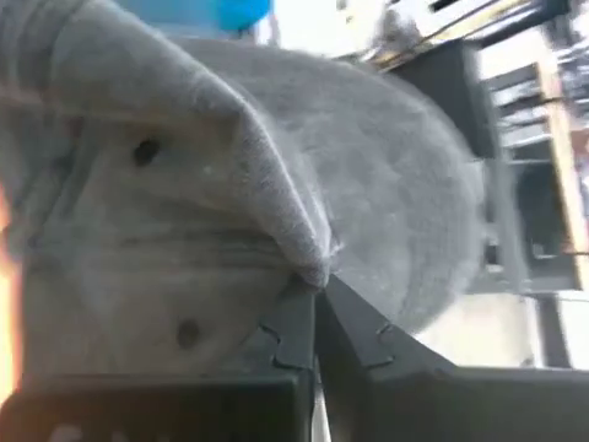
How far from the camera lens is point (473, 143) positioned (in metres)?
2.111

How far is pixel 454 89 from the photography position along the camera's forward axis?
214.9 centimetres

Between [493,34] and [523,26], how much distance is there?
0.531 ft

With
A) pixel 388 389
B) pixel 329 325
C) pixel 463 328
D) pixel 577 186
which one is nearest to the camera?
pixel 388 389

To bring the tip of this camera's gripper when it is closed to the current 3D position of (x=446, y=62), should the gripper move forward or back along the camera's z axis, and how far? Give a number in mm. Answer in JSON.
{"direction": "forward", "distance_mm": 2058}

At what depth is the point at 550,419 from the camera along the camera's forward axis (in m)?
0.036

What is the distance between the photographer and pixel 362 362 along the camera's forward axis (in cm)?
6.4

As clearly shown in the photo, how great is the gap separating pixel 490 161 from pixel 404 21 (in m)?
1.201

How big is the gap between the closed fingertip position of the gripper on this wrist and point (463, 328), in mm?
3244

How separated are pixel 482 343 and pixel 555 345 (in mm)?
1311

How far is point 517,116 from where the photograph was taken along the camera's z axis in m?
2.418

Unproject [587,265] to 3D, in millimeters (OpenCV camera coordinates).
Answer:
(1456, 224, 2035)

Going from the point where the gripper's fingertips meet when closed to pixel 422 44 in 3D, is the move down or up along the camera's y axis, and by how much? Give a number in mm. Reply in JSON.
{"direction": "up", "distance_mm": 1209}

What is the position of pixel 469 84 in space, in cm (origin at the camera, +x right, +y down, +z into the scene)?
(90.7, -71.1, 210.4)

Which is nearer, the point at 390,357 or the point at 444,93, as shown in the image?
the point at 390,357

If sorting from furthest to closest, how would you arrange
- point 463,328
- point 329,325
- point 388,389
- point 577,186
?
point 463,328 → point 577,186 → point 329,325 → point 388,389

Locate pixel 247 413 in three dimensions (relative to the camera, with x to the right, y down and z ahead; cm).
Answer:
(-0.4, 1.7, 3.5)

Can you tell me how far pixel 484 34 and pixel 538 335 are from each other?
3.041 m

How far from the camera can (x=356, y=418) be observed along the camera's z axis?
0.222 ft

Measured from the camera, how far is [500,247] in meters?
2.353

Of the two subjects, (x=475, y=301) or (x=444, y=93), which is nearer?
(x=444, y=93)

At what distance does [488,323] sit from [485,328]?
9.1 centimetres

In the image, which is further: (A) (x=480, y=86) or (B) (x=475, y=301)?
(B) (x=475, y=301)

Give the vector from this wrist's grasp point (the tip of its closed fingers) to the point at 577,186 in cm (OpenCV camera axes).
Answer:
(143.7, -19.7, 197.6)

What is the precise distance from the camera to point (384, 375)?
5.9 cm

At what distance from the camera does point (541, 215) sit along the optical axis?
2246 millimetres

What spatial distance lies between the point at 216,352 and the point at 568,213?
7.921 ft
